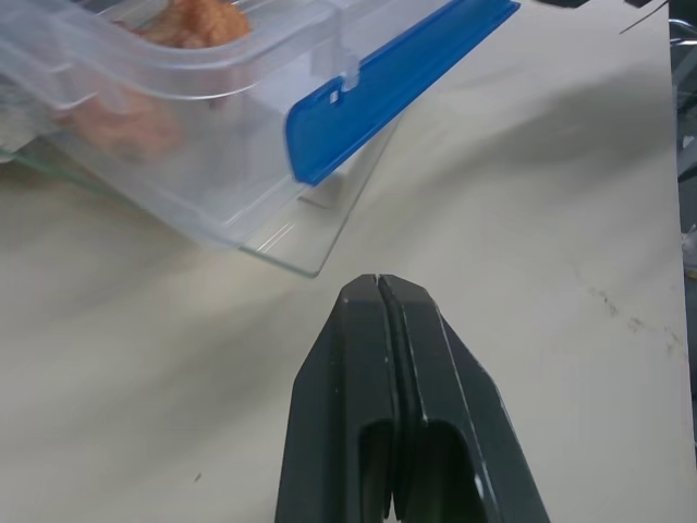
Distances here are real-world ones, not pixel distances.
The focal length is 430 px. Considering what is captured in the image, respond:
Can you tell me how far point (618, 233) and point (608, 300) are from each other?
42mm

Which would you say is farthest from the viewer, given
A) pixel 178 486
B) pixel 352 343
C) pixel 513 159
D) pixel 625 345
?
pixel 513 159

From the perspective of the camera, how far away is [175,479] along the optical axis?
0.118 meters

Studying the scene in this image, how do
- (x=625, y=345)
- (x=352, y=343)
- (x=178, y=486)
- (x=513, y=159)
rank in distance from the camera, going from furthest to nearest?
(x=513, y=159) → (x=625, y=345) → (x=178, y=486) → (x=352, y=343)

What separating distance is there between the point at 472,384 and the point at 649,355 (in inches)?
5.40

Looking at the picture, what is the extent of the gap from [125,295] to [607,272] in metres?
0.193

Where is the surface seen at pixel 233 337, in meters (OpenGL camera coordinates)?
(-0.040, -0.026, -0.148)

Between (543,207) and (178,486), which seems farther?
(543,207)

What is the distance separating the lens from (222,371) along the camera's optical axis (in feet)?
0.461

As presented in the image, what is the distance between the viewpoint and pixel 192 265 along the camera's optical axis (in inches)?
6.38

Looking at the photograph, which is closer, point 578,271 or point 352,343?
point 352,343

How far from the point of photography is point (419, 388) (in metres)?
0.061

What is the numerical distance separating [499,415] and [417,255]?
120mm

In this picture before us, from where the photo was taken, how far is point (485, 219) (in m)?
0.194

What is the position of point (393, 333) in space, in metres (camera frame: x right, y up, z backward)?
(0.007, -0.011, -0.070)

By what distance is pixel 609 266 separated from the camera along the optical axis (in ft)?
0.607

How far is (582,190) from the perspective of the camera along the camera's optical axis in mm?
214

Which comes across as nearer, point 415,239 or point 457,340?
point 457,340

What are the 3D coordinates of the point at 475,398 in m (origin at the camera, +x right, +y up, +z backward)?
(0.018, -0.019, -0.061)

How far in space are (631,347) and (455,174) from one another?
0.105m

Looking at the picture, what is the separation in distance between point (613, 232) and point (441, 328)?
16.7 centimetres

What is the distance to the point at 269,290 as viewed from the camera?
0.160 metres

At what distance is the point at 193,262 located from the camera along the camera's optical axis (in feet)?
0.534
